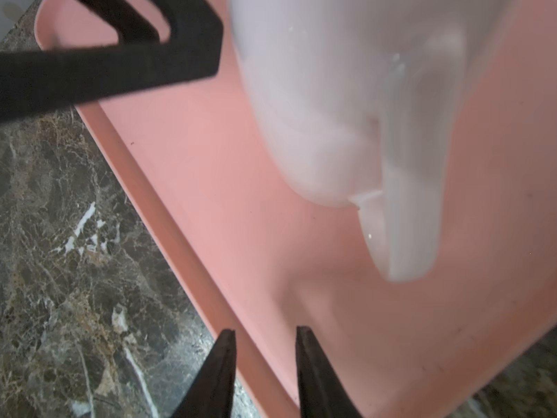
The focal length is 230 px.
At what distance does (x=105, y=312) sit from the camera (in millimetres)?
149

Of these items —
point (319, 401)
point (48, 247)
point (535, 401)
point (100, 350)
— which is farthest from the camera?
point (48, 247)

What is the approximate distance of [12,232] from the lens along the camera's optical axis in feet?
0.580

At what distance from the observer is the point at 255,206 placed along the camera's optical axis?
13.8 cm

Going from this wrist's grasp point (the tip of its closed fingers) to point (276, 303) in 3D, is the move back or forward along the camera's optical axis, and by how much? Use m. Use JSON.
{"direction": "forward", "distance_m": 0.033}

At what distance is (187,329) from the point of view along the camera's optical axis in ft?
0.449

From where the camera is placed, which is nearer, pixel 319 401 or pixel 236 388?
pixel 319 401

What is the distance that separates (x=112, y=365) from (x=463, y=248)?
8.19 inches

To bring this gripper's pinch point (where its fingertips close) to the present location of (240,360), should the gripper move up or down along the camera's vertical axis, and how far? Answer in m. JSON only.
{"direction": "down", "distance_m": 0.022}

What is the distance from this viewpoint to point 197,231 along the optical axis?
14.3cm

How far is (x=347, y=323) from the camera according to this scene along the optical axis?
0.120 meters

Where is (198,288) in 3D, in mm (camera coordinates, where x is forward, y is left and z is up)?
(129, 45, -41)

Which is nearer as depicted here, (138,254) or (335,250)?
(335,250)

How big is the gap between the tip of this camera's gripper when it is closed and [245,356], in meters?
0.035

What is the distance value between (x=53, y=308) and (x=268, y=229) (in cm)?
16.6

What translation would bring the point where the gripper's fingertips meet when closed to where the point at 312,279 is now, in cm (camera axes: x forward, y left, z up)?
(3.1, -2.4, 1.5)

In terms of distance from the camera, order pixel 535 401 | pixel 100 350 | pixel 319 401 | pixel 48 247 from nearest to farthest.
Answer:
1. pixel 319 401
2. pixel 535 401
3. pixel 100 350
4. pixel 48 247

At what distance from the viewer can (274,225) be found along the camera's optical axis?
0.134m

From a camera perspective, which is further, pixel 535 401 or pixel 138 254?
pixel 138 254

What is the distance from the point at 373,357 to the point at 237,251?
0.277ft

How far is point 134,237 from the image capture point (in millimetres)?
154

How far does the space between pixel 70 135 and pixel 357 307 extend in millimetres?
240

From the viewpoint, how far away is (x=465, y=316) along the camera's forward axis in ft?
0.365

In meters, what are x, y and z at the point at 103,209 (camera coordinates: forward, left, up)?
(0.162, 0.127, 0.000)

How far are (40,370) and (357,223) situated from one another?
22.9 centimetres

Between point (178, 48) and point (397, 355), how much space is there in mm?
143

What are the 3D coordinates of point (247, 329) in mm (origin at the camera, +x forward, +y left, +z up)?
(128, 17, -62)
